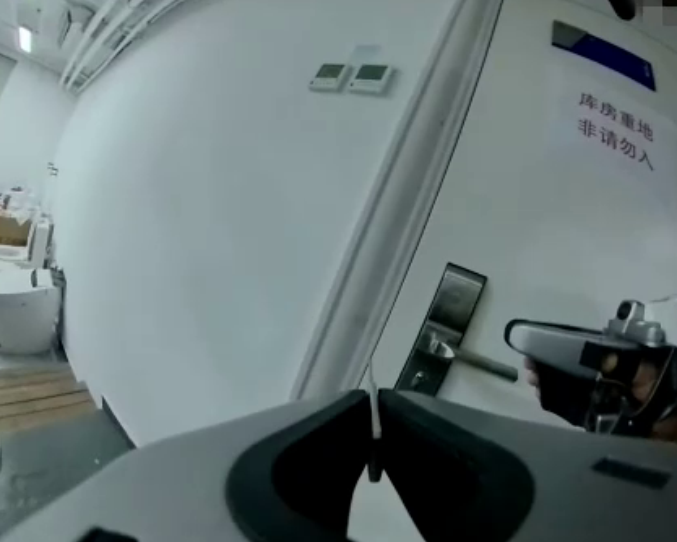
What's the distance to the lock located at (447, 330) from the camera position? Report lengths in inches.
approximately 14.6 in

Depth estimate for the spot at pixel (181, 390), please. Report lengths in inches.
approximately 24.3 in

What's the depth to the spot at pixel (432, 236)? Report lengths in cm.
approximately 40.4 cm

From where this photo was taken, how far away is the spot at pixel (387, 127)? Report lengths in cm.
approximately 45.0 cm

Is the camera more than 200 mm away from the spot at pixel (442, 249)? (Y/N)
Y

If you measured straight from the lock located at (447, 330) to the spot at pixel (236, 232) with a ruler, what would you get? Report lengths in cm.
approximately 50.7 cm

